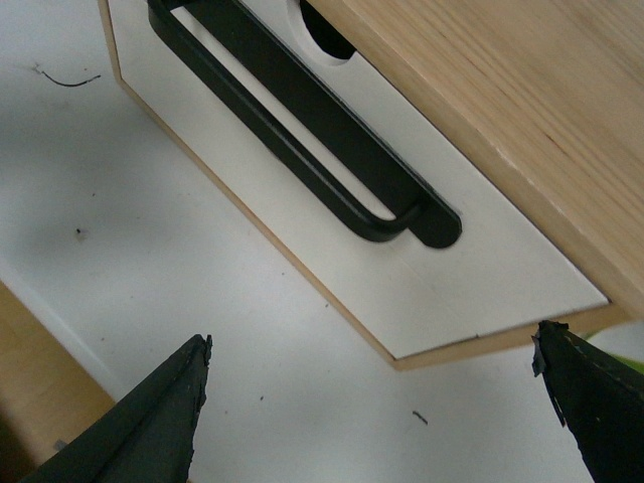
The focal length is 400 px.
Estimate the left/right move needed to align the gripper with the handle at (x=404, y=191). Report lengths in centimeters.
right 3.0 cm
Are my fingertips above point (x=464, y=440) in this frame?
yes
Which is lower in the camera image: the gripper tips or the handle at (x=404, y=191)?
the gripper tips
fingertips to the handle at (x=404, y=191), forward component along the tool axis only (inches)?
4.0 in
